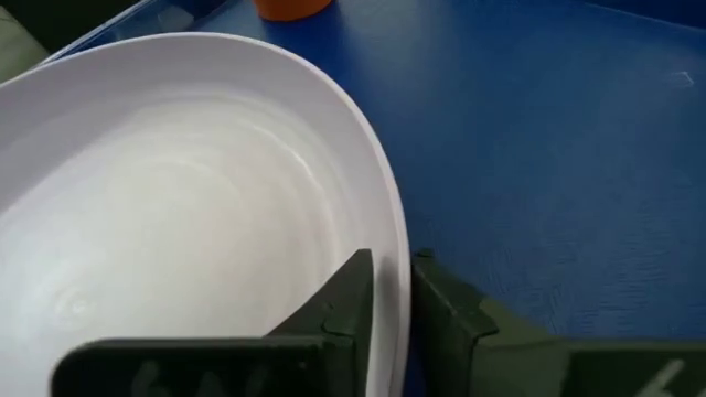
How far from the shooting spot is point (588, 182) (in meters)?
0.14

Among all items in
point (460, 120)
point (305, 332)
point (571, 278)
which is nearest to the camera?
point (305, 332)

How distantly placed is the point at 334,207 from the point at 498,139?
8.2cm

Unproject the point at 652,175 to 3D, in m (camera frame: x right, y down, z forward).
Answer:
(0.117, -0.010, 0.140)

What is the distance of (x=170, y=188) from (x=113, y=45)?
0.08 meters

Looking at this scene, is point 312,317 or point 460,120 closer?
point 312,317

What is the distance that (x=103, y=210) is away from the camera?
0.525 feet

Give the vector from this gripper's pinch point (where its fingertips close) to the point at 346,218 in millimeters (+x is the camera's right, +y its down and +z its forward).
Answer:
(-14, -13, 22)

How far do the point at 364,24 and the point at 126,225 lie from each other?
17.5cm

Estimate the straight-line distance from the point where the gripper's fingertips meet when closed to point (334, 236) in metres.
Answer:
0.03

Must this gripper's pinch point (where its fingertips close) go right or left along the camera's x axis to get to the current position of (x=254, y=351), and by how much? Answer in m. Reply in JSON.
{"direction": "left", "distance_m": 0.020}

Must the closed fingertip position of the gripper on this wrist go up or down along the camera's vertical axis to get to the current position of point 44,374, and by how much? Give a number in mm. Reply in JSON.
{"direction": "down", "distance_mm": 44}

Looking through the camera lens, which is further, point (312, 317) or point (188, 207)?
point (188, 207)

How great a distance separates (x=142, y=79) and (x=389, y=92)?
0.407 feet

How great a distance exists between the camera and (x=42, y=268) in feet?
0.49

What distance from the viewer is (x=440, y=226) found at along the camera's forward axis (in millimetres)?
142

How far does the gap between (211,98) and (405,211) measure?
0.355ft

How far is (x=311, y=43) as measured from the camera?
22.0 cm

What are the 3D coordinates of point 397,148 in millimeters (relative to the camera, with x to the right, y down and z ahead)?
(19, -25, 167)

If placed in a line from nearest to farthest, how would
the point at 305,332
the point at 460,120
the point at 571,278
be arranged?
the point at 305,332 < the point at 571,278 < the point at 460,120

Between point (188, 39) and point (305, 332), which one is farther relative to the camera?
point (188, 39)

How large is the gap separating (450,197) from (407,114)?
0.174 feet

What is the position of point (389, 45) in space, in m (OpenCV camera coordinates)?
(0.020, -0.091, 0.209)

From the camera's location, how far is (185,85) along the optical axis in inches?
6.86

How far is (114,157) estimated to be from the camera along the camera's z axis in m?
0.17

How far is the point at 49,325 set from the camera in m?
0.14

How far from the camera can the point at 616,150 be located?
148 mm
